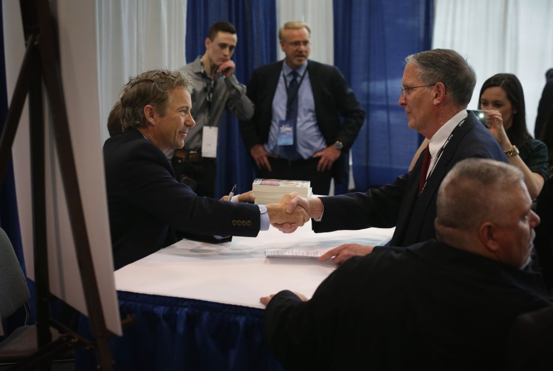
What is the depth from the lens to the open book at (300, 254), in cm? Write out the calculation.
Opposite edges: (265, 253), (324, 254)
True size parallel to the image plane: about 22.5 cm
Apparent size = sqrt((324 - 265)^2 + (254 - 253)^2) = 59 px
Focal length: about 540 px
Depth = focal length * true size / apparent size = 540 * 22.5 / 59 = 205.9 cm
